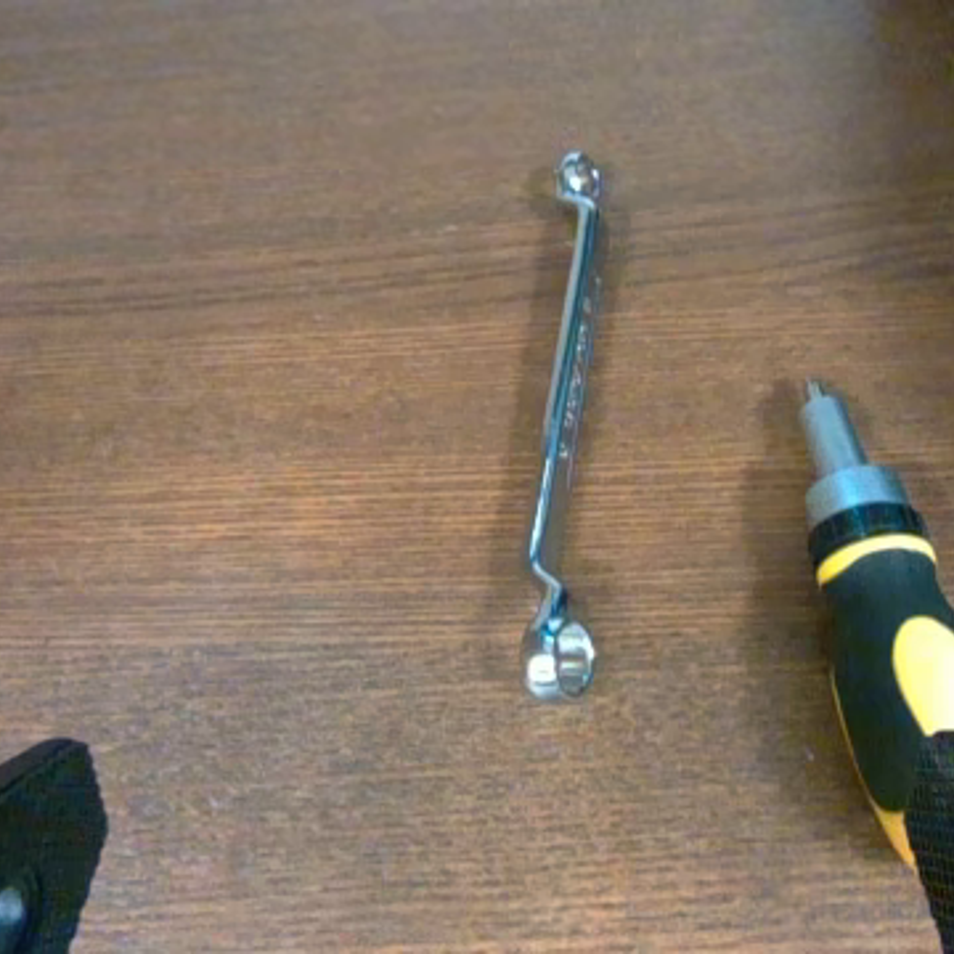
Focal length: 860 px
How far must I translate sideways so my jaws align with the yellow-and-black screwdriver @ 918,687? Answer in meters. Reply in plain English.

The lateral move that lines the hand up with the yellow-and-black screwdriver @ 918,687 is 0.076 m right.

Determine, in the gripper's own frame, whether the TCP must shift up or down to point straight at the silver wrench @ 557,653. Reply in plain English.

For pointing at the silver wrench @ 557,653, the required vertical shift in the gripper's own frame is down.

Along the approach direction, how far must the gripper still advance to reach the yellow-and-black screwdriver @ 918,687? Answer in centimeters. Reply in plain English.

The forward distance from the fingertips along the gripper's pointing direction to the yellow-and-black screwdriver @ 918,687 is 5.5 cm.

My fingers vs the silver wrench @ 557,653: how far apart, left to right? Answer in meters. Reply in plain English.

Taken left-right from the claw, the silver wrench @ 557,653 is located 0.011 m right.

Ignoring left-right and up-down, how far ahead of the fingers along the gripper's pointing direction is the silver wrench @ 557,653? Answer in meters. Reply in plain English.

Projected onto the approach axis, the distance from the fingertips to the silver wrench @ 557,653 comes to 0.086 m.

